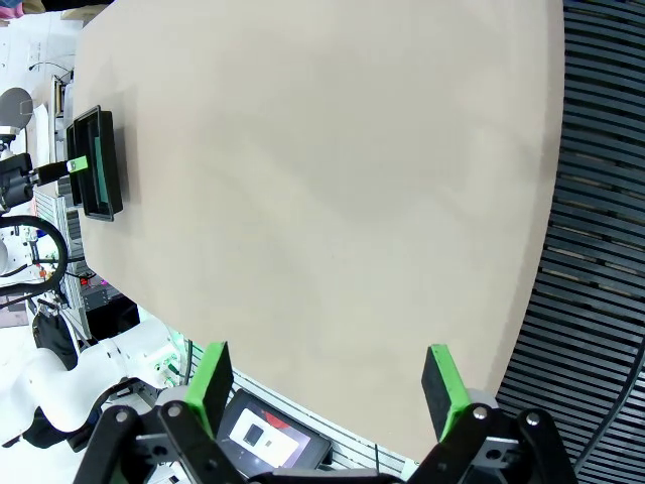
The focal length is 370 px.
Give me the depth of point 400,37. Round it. approximately 24 cm
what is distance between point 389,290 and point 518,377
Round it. approximately 13 cm
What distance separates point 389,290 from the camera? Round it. approximately 31 cm
